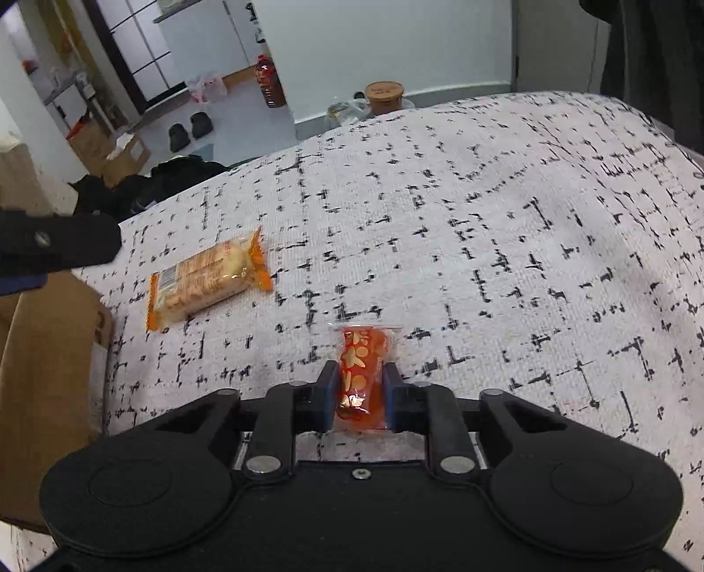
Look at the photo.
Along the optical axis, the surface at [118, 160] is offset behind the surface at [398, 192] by 43.1 in.
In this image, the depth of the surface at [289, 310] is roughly 7.8 in.
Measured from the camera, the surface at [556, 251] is 6.6 in away.
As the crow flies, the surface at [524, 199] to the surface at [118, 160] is 72.9 in.
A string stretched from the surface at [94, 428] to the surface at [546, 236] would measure 13.0 in.
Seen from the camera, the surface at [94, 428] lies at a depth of 6.5 in.
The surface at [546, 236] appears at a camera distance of 6.9 in.
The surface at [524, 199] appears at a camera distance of 7.4 in.
